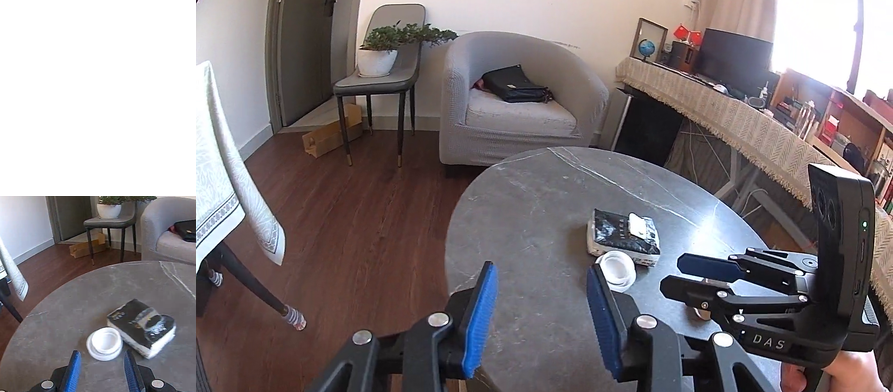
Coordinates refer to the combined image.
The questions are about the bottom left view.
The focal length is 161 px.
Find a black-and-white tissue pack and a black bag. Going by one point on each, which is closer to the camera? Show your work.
Black-and-white tissue pack: pixel (141, 331), depth ≈ 17.2 cm
Black bag: pixel (194, 232), depth ≈ 92.0 cm
Comparison: 17.2 < 92.0
Closer to the camera: black-and-white tissue pack
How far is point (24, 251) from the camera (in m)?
1.89
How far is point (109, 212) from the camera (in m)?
1.20
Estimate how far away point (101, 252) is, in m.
1.75
